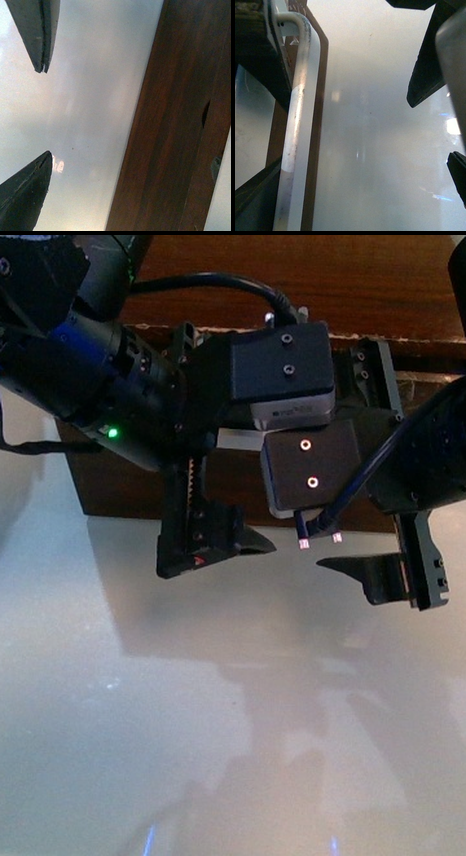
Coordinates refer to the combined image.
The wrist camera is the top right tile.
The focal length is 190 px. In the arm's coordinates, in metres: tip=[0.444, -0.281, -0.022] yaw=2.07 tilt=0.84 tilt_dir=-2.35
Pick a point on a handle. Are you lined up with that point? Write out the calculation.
Handle: pixel (295, 125)
Going straight down, the gripper lands at: (393, 166)
Gap right in the image ≈ -0.026 m
Gap up in the image ≈ 0.012 m
Image right, in the arm's axes = (cos(yaw), sin(yaw)) = (cos(2.07), sin(2.07)) = (-0.479, 0.878)
Image up, in the arm's axes = (-sin(yaw), cos(yaw)) = (-0.878, -0.479)
Move = gap right · image right + gap up · image up = -0.026 · (-0.479, 0.878) + 0.012 · (-0.878, -0.479) = (0.002, -0.029) m
New position = tip + move = (0.444, -0.281) + (0.002, -0.029) = (0.446, -0.310) m
Length of the move = √(0.002² + (-0.029)²) = 0.029 m
Lined up (within 0.02 m)? 0.029 ≥ 0.02, so no
